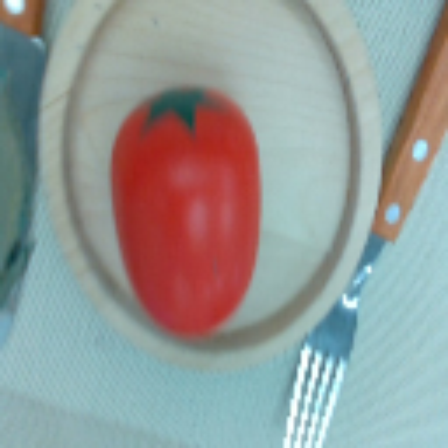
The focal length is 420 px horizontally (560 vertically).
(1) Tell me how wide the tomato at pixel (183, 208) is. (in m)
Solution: 0.053
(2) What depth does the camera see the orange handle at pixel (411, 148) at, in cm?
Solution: 18.8
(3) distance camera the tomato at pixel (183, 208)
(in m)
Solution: 0.150
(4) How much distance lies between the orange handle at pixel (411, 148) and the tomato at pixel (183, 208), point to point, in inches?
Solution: 4.1
